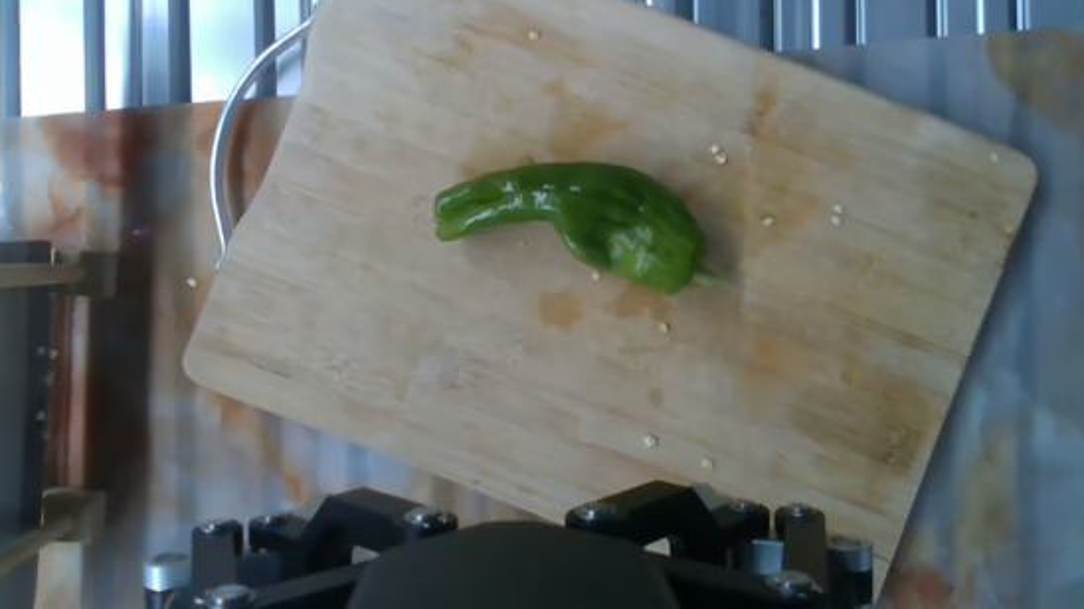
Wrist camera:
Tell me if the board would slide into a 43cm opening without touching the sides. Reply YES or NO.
YES.
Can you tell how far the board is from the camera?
About 40.9cm.
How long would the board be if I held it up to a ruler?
About 32.9cm.
